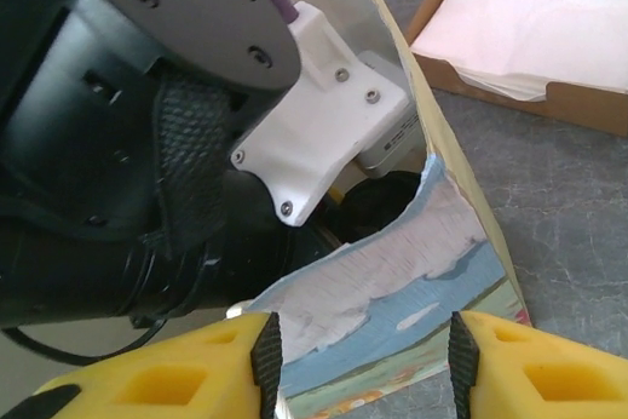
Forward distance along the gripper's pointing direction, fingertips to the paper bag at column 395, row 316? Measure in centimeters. 7.7 cm
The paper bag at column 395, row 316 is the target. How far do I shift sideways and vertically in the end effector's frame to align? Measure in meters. right 0.013 m, down 0.072 m
